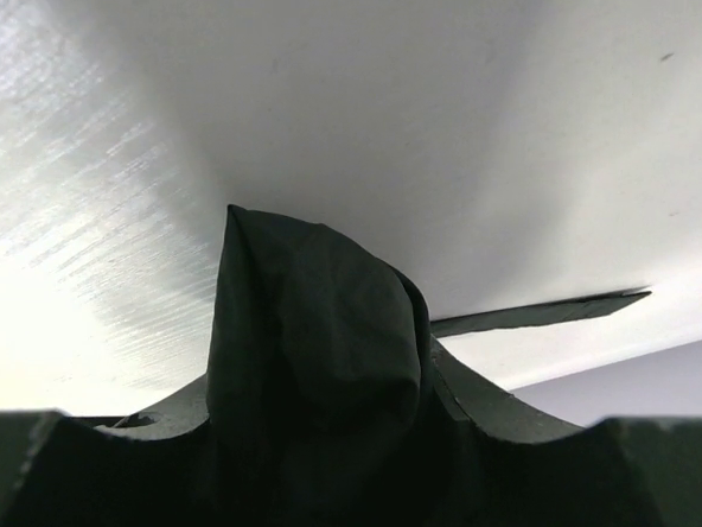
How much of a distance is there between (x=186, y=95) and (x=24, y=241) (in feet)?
0.16

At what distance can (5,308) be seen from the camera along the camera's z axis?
0.350ft

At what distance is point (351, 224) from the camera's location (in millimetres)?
100

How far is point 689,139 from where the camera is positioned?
0.09 m

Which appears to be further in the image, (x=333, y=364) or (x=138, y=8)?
(x=333, y=364)

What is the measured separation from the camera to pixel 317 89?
0.06 meters

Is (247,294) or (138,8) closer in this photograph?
(138,8)

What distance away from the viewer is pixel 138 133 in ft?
0.21

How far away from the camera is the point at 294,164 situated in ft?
0.26

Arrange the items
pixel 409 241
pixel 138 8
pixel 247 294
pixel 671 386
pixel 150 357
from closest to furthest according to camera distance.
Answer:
pixel 138 8 → pixel 247 294 → pixel 409 241 → pixel 150 357 → pixel 671 386

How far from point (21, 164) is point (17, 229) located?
0.063 ft

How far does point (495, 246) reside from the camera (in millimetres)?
128

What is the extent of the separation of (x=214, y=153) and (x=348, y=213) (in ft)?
0.10

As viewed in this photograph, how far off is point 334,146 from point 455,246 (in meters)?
0.06

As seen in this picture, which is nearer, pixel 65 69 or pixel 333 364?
pixel 65 69

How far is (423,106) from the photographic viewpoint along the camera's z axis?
0.07m

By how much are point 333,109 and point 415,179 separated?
0.087ft

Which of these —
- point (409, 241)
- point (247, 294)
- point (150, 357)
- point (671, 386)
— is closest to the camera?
point (247, 294)

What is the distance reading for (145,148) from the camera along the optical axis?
0.223ft

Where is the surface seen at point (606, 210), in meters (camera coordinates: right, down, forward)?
(0.066, -0.014, 0.119)

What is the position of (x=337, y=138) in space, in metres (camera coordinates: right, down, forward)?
(-0.002, -0.020, 0.074)

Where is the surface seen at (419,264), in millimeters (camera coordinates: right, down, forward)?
(19, 0, 128)

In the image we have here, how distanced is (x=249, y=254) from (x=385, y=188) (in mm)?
29
